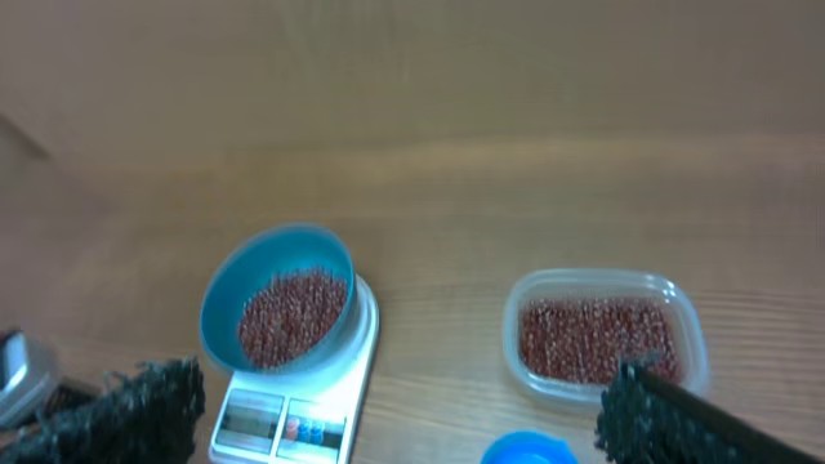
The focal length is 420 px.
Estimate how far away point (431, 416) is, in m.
0.420
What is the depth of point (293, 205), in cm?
64.7
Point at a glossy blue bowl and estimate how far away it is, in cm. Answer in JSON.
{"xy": [297, 246], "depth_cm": 48.8}
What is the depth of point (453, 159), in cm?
62.8
